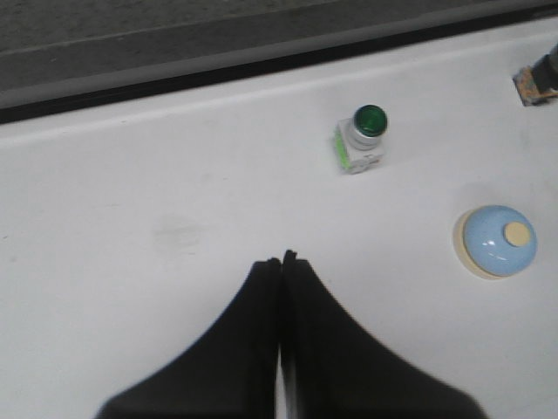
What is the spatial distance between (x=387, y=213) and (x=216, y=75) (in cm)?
20.3

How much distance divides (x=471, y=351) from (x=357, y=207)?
14.7 cm

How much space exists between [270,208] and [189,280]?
0.09 m

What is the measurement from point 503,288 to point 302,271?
32.1 centimetres

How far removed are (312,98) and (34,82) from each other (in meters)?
0.23

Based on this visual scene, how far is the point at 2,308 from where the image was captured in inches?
12.82

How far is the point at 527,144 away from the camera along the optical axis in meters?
0.41

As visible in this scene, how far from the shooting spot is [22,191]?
353 mm

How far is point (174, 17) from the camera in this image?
304mm

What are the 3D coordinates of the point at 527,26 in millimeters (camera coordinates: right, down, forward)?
(259, -170, 449)

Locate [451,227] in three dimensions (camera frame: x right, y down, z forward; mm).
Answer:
(152, 33, 380)

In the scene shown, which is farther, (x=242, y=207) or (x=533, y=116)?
(x=533, y=116)

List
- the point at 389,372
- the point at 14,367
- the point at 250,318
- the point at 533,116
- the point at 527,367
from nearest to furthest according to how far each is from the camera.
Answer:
the point at 389,372, the point at 250,318, the point at 14,367, the point at 527,367, the point at 533,116

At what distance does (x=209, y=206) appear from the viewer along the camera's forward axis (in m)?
0.37

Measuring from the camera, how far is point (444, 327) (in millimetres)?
353

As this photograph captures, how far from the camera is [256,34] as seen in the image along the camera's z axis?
33.1 centimetres

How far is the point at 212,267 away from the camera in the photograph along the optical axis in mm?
351

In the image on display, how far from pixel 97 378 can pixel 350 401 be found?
1.043ft

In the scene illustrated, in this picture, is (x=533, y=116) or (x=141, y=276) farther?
(x=533, y=116)

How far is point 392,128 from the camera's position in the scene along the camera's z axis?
0.40 m

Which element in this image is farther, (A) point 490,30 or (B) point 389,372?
(A) point 490,30

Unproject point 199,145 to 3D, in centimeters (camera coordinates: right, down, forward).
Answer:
(-7.2, -4.0, 38.2)

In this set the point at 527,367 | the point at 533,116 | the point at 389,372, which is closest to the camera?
the point at 389,372
